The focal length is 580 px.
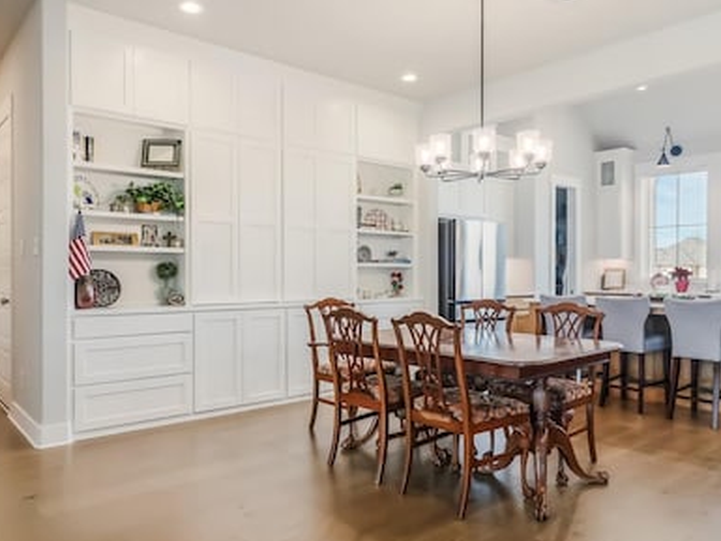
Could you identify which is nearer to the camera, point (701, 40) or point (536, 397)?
point (536, 397)

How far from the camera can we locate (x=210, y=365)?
4716 mm

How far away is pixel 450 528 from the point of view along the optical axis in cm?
260

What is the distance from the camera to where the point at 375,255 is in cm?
626

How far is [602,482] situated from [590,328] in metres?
2.61

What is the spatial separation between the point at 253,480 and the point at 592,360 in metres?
1.97

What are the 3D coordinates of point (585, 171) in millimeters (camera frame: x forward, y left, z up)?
(8167, -3117, 1367)

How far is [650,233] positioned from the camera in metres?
8.24

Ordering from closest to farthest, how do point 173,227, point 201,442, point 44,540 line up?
1. point 44,540
2. point 201,442
3. point 173,227

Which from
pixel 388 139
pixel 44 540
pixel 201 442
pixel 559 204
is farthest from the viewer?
pixel 559 204

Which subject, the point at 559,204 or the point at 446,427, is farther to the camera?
the point at 559,204

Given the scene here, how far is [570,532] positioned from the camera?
2550mm

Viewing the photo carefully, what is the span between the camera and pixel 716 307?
4285 mm

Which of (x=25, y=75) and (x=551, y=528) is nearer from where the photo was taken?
(x=551, y=528)

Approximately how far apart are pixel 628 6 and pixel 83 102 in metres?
3.83

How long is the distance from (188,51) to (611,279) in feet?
20.4

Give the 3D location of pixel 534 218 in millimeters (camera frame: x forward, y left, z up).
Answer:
(7469, -2215, 658)

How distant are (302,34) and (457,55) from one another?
1.34 meters

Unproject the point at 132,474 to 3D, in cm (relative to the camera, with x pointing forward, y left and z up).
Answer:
(334, 132, -118)

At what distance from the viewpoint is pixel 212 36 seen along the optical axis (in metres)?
4.67

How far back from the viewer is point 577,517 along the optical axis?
2717mm

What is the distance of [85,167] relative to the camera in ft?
14.0

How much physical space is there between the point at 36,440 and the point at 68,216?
1545 mm
